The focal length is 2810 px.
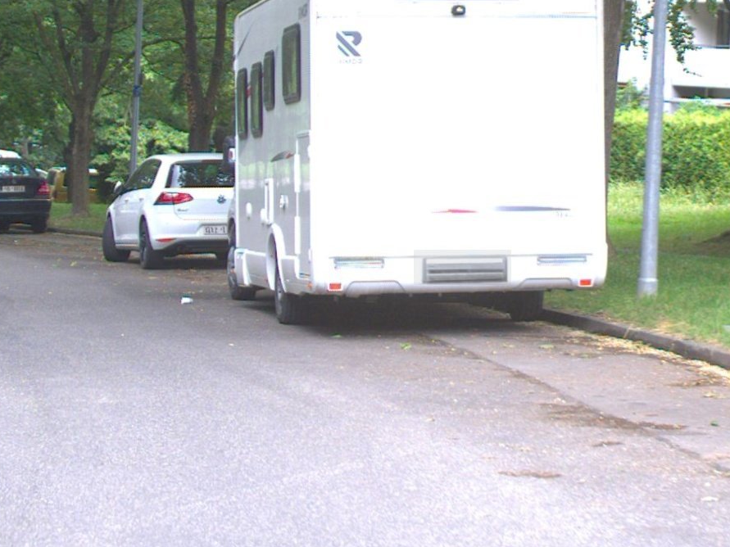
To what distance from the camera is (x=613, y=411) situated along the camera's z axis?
16.0 metres

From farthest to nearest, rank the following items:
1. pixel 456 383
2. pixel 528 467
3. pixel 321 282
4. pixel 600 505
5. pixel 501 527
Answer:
pixel 321 282, pixel 456 383, pixel 528 467, pixel 600 505, pixel 501 527

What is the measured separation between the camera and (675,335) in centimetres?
2014

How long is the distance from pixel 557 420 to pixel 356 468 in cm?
250

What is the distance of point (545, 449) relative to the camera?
14.0m

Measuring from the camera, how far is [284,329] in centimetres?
2263

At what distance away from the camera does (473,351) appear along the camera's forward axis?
20.3m

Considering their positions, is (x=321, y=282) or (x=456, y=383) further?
(x=321, y=282)

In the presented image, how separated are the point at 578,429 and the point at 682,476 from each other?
2.07 metres

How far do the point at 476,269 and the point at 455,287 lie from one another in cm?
22

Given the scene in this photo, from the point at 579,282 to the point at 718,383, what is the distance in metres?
3.92

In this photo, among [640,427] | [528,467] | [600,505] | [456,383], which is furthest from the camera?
[456,383]

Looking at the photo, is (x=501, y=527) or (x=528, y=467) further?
(x=528, y=467)

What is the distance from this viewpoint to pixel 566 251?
21.4 m

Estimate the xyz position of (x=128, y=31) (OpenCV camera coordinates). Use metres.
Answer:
(-4.59, -4.67, 54.38)

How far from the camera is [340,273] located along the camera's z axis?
21133mm

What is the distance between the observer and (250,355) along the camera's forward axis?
64.7 ft

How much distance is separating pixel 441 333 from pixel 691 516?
10.8 metres

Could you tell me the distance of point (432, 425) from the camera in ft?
49.8

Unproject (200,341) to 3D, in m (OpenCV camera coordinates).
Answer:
(-1.26, 0.52, 21.47)

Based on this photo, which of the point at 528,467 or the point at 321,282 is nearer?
the point at 528,467

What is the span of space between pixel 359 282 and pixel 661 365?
3077mm

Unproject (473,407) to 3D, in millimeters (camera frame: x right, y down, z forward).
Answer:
(628, 769, 16300)
